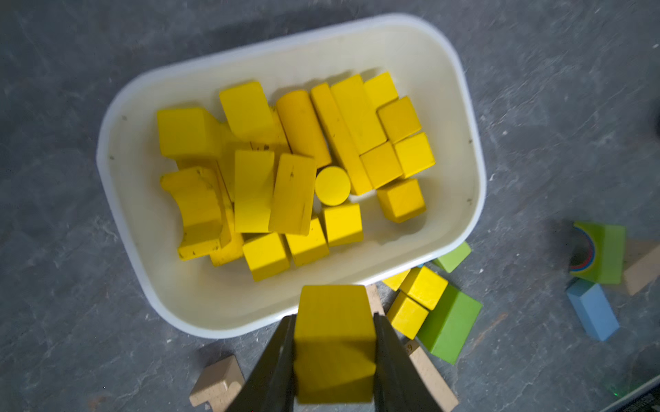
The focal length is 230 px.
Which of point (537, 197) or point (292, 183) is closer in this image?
point (292, 183)

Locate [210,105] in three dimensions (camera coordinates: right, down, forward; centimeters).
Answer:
(-9.3, -6.8, 17.5)

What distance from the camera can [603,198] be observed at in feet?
0.89

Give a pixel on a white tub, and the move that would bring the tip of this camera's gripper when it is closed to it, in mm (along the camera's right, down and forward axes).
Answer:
[107,172], offset (-133, -66, 40)

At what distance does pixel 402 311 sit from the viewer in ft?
0.72

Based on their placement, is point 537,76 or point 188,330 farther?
point 537,76

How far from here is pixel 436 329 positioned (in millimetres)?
216

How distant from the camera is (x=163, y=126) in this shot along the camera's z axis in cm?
15.7

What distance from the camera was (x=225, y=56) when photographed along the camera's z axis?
0.14 meters

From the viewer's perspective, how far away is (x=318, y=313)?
0.282ft

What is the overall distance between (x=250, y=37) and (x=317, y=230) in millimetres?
172

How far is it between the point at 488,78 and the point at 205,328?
329 millimetres

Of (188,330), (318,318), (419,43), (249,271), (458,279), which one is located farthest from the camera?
(458,279)

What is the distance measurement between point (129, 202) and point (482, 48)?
0.33 metres

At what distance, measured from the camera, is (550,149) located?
25.6 centimetres

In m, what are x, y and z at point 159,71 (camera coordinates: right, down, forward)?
(-0.104, -0.072, 0.137)

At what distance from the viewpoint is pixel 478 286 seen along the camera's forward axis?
248 mm

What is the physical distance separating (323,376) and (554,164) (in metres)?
0.32
